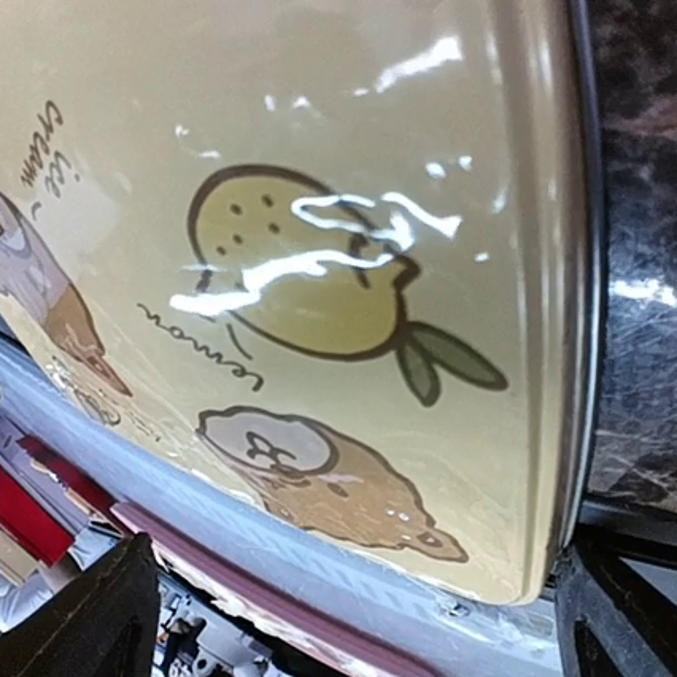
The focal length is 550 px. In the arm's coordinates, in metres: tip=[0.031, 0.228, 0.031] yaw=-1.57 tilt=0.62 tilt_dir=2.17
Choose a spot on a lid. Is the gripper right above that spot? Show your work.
Lid: pixel (251, 161)
Going straight down, the gripper lands at: (387, 525)
Gap right in the picture ≈ -0.018 m
Gap up in the picture ≈ 0.074 m
Picture right, in the arm's axes = (cos(yaw), sin(yaw)) = (cos(-1.57), sin(-1.57)) = (0.001, -1.000)
Picture up, in the arm's axes = (-sin(yaw), cos(yaw)) = (1.000, 0.001)
Move = gap right × picture right + gap up × picture up = -0.018 × (0.001, -1.000) + 0.074 × (1.000, 0.001) = (0.074, 0.018) m
Target = tip + move = (0.031, 0.228) + (0.074, 0.018) = (0.105, 0.246) m
Distance to move = √(0.074² + 0.018²) = 0.076 m
Lined up (within 0.02 m)? 0.076 ≥ 0.02, so no
